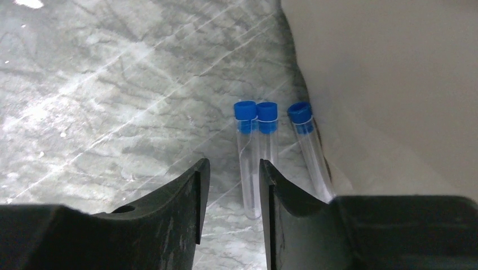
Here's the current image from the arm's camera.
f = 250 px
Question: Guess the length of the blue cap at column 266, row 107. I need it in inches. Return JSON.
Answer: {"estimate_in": 0.8}

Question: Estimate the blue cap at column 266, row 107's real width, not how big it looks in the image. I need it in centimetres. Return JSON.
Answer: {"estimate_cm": 1.2}

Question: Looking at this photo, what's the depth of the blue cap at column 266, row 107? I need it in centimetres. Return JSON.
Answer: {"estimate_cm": 14.3}

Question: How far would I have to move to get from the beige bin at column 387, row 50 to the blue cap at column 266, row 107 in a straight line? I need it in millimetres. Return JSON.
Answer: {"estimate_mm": 79}

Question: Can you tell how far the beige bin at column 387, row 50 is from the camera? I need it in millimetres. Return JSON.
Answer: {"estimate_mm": 70}

